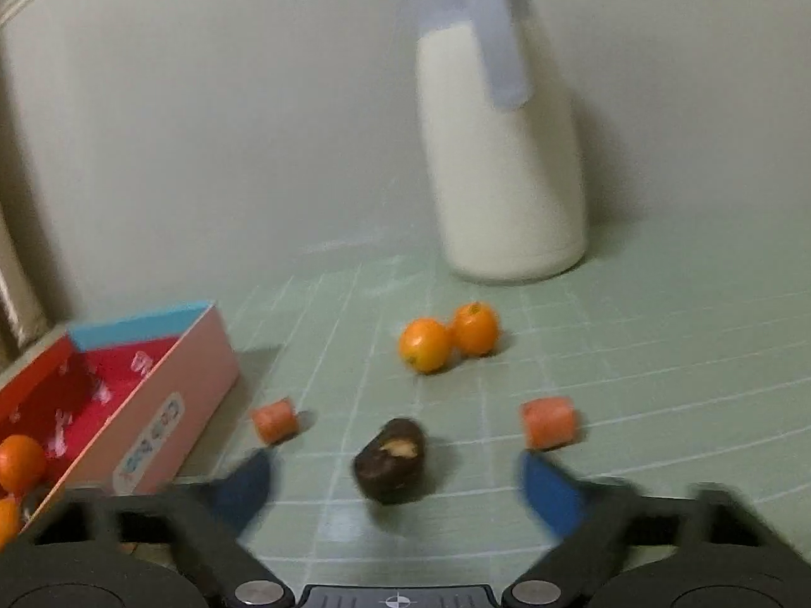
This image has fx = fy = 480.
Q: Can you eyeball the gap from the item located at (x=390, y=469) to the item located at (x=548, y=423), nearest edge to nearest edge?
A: approx. 4.4 centimeters
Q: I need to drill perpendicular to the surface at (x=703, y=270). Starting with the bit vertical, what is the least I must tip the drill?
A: approx. 0°
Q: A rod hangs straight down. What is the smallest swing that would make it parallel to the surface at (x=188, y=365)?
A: approx. 3°
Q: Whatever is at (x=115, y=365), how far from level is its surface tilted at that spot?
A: approx. 86°
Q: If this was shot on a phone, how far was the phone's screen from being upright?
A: approx. 23°
